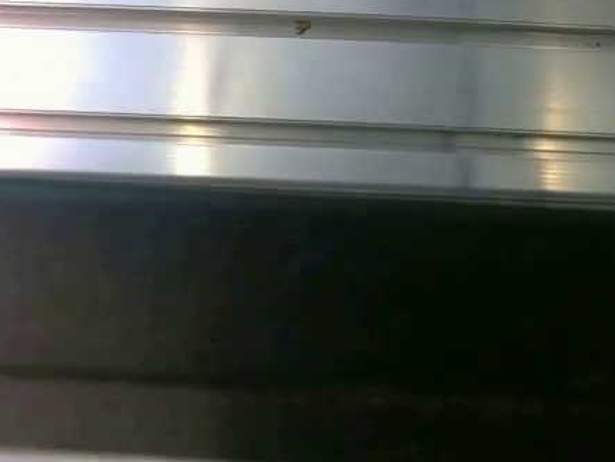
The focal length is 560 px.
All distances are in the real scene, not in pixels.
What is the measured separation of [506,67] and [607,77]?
1.50 inches

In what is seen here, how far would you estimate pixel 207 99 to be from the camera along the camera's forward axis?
20.8 cm

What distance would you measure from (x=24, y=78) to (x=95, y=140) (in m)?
0.036

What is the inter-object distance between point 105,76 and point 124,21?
0.022m

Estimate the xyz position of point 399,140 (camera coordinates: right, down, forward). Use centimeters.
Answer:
(3.4, -3.4, 20.4)

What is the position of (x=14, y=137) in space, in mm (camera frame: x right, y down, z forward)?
(-111, -36, 214)

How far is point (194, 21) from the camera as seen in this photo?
20.7cm

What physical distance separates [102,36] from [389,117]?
0.113 metres

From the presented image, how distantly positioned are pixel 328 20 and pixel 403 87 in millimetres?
38

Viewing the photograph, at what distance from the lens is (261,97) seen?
20.7 centimetres

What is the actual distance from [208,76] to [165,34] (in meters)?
0.023

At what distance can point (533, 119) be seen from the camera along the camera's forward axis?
20.0 centimetres

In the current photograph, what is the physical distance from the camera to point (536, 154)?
19.9 centimetres

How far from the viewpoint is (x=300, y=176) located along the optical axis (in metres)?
0.205

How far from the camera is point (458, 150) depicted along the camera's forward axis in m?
0.202

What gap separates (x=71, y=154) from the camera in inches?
8.32

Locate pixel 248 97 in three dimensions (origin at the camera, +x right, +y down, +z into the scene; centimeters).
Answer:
(-2.2, -5.0, 20.7)

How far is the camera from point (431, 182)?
0.661 feet
